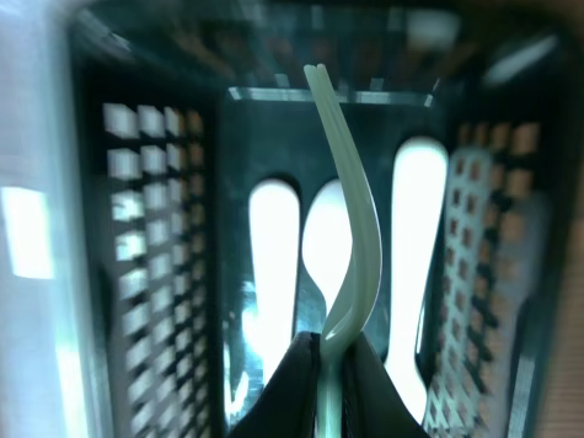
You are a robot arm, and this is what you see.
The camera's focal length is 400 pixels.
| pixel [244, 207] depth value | 182 mm. |
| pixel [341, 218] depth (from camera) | 166 mm. |
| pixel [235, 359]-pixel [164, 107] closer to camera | Pixel [164, 107]. |
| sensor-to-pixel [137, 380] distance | 135 mm. |
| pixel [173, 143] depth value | 146 mm. |
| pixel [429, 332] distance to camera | 172 mm. |
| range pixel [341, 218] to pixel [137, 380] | 94 mm. |
